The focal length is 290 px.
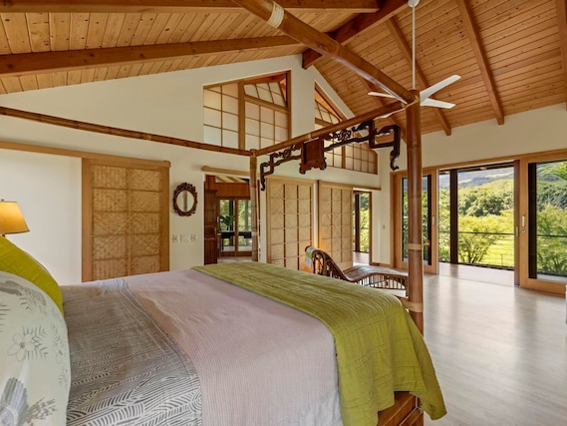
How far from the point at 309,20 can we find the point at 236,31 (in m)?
1.17

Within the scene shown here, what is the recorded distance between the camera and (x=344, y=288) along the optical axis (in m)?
1.71

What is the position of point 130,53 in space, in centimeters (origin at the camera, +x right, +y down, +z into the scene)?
(-152, -159, 298)

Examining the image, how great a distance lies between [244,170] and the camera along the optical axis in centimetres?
485

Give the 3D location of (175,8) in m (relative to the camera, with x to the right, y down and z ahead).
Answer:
(-0.83, -1.59, 2.30)

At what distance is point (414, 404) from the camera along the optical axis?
151 centimetres

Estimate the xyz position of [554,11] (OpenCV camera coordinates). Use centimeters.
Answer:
(336, -249, 344)

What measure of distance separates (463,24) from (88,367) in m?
5.29

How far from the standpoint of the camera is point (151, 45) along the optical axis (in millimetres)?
3107

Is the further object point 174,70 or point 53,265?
point 174,70

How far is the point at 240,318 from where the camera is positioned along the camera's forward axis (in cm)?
129

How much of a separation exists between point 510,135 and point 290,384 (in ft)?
19.2

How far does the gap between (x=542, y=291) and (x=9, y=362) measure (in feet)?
20.1

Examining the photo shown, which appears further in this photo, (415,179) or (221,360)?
(415,179)

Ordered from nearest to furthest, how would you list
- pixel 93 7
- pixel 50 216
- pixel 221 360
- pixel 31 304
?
pixel 31 304, pixel 221 360, pixel 93 7, pixel 50 216

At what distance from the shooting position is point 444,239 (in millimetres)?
7496

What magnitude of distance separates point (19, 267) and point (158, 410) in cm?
78

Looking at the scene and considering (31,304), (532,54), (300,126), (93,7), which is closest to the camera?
(31,304)

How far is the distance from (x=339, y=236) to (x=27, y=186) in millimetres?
5169

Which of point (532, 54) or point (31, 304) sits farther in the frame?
point (532, 54)

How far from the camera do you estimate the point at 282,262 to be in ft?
17.9

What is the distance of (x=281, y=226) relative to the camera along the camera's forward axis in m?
5.42

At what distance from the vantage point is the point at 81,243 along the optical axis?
347 cm
